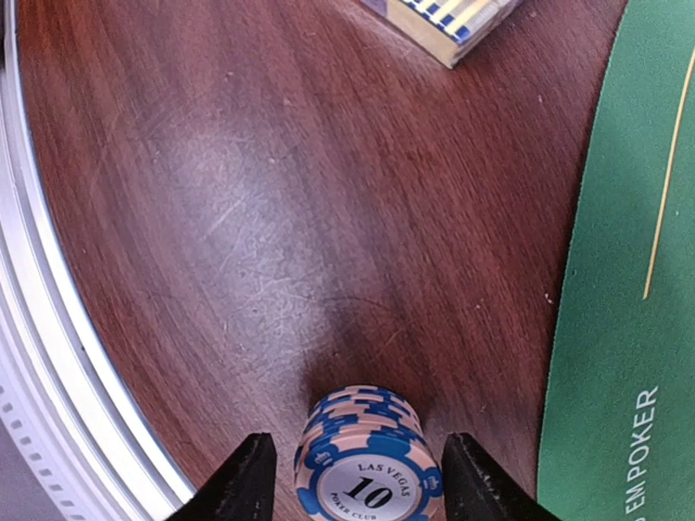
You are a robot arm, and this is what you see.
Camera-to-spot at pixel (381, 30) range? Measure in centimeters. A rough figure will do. About 10 centimetres from the camera.
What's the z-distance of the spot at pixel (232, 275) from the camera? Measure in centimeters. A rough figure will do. It's about 12 centimetres away.
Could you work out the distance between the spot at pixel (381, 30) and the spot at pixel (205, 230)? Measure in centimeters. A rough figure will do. roughly 9 centimetres
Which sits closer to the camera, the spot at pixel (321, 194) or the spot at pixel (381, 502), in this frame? Looks like the spot at pixel (381, 502).
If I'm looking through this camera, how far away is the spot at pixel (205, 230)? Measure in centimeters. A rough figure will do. 12 centimetres, roughly.
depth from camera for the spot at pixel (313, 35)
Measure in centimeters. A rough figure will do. 11 centimetres or so.
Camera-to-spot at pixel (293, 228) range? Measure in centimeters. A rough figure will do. 11 centimetres, roughly.
